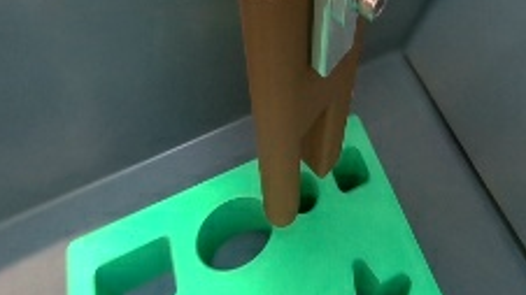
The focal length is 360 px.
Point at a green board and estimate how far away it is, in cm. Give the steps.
Pixel: (352, 240)
Opposite edges: (68, 256), (422, 256)
Size in the image = 422 - 68 = 354 px
Physical size ~ 24.2 cm
Distance = focal length * physical size / size in the image = 360 * 24.2 / 354 = 24.6 cm
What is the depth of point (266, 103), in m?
0.14
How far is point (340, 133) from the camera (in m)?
0.21
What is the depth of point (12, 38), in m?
0.24
